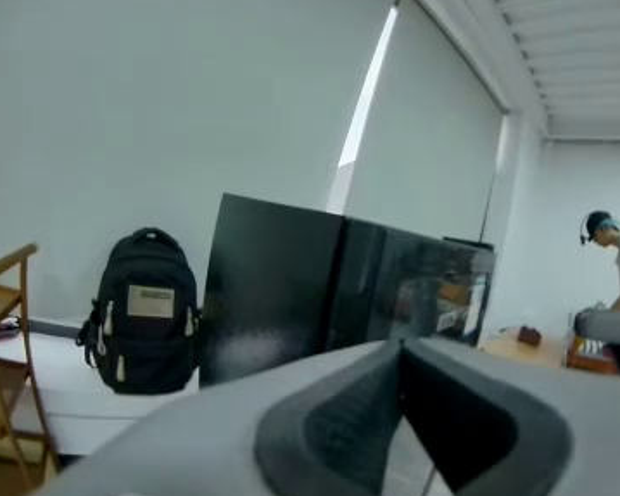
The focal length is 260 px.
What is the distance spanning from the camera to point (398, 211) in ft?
4.451

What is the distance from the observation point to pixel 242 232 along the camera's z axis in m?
0.380

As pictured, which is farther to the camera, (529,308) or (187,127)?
(529,308)

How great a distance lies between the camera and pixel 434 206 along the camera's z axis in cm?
151.1

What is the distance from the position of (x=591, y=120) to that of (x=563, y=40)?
1281 millimetres

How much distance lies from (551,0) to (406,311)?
215.8 cm

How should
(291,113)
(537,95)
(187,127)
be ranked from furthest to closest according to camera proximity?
(537,95), (291,113), (187,127)

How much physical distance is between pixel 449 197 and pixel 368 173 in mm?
768

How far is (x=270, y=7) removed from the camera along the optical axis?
791mm

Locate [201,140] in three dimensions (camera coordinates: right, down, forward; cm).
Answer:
(-37.7, -34.3, 84.1)

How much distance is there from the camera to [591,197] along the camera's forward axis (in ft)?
5.520

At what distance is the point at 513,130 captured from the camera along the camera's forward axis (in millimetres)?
1723

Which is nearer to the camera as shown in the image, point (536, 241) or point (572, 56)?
point (572, 56)

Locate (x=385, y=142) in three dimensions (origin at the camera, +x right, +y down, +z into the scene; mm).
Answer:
(368, -537, 1211)

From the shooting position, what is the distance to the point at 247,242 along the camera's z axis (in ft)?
1.189

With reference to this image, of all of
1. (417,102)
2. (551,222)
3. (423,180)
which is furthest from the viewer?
(551,222)

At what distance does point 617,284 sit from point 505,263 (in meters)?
1.380

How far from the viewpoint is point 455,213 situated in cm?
164.7

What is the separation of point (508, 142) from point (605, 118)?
4.305ft

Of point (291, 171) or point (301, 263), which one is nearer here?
point (301, 263)

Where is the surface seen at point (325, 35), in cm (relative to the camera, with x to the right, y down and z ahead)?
(1.3, -91.5, 93.0)

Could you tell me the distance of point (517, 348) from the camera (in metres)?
1.223

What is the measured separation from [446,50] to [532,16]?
74.0 cm
